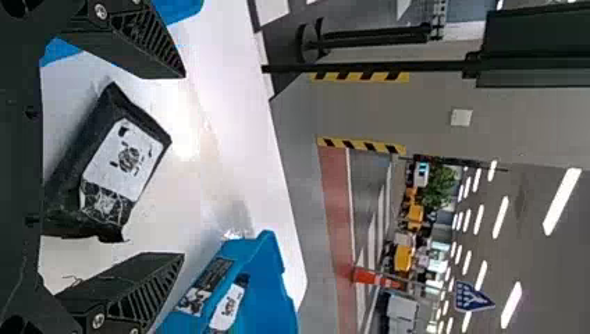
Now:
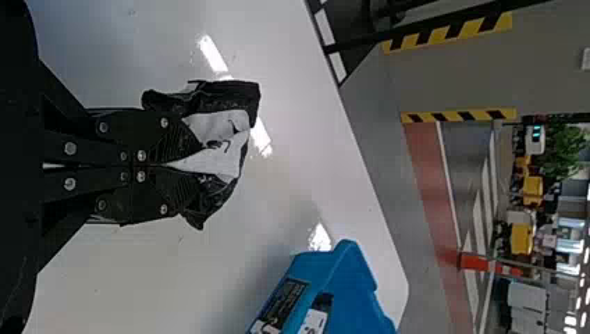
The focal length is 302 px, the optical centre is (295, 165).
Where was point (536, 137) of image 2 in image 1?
[422, 172]
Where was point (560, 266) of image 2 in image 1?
[428, 282]
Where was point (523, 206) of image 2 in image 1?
[407, 230]
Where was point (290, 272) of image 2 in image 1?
[220, 252]
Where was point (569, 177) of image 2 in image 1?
[442, 208]
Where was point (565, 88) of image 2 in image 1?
[440, 136]
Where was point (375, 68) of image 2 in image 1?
[299, 93]
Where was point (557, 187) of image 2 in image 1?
[433, 215]
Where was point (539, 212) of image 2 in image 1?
[418, 235]
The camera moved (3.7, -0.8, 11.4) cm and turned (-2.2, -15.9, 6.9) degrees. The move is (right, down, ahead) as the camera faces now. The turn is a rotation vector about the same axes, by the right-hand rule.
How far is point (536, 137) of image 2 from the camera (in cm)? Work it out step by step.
Match in image 1: (422, 172)
Lens distortion: small
Without the rotation = (422, 172) rotated by (2.2, 15.9, -6.9) degrees = (536, 137)
Parallax in x = 536 - 536 = 0 px, too small to triangulate
Depth ≈ 767.3 cm
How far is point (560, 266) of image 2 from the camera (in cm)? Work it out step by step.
Match in image 1: (428, 282)
Lens distortion: small
Without the rotation = (428, 282) rotated by (2.2, 15.9, -6.9) degrees = (558, 265)
Parallax in x = 558 - 560 = -2 px, too small to triangulate
Depth ≈ 715.9 cm
